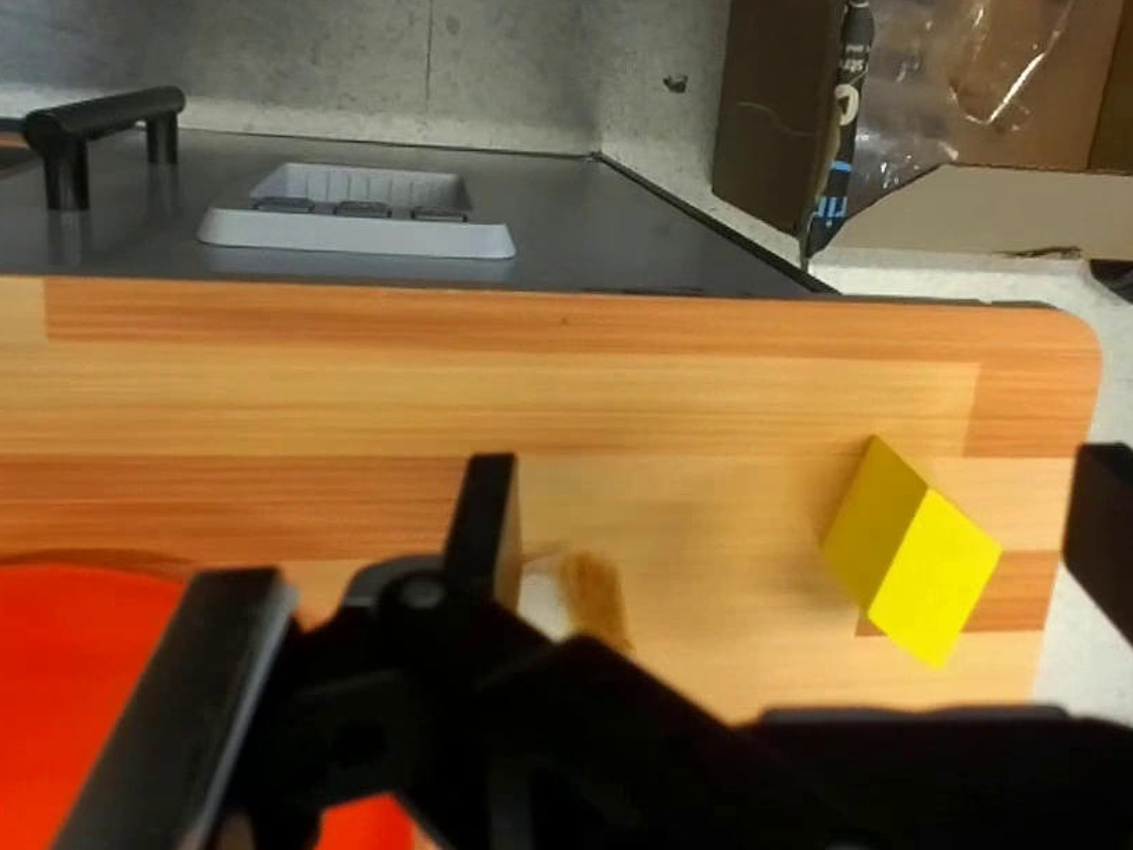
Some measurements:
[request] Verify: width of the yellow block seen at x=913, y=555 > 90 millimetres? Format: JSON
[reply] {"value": false}
